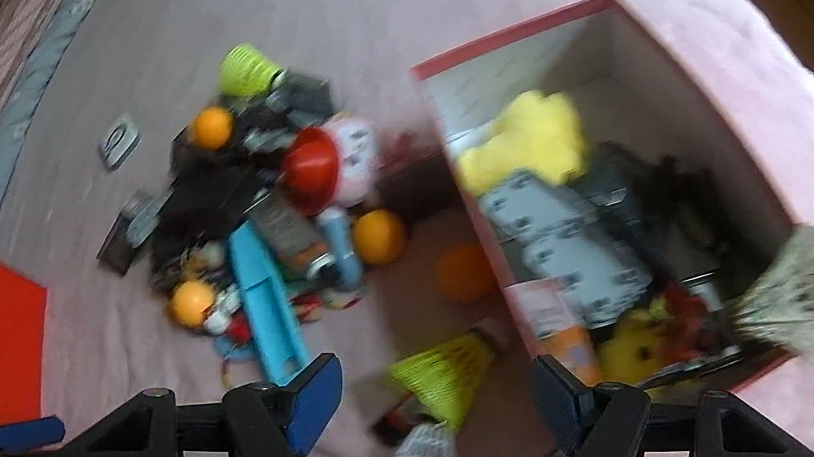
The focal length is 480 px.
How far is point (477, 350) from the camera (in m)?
0.30
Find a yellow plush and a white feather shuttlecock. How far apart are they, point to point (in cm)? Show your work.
Yellow plush: pixel (537, 133), depth ≈ 32.9 cm
White feather shuttlecock: pixel (798, 307), depth ≈ 18.9 cm
Difference in the image plane ≈ 15.7 cm
Depth difference = 32.9 - 18.9 = 14.0 cm
Distance = √(difference in the image plane² + depth difference²) = √(15.7² + 14.0²) = 21.0 cm
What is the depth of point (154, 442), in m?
0.07
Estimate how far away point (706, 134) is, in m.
0.28
